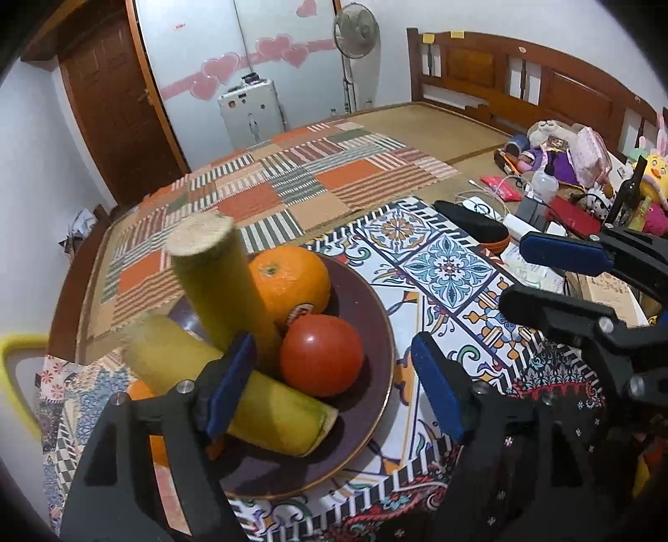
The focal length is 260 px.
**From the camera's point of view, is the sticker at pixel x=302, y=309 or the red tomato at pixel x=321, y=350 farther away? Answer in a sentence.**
Comparing the sticker at pixel x=302, y=309 and the red tomato at pixel x=321, y=350, the more distant object is the sticker.

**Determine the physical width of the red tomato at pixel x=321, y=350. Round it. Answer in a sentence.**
In reality, the red tomato at pixel x=321, y=350 is 4 centimeters wide.

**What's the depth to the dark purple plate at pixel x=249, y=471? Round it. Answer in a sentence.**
Along the camera's viewing axis, the dark purple plate at pixel x=249, y=471 is 11 centimeters out.

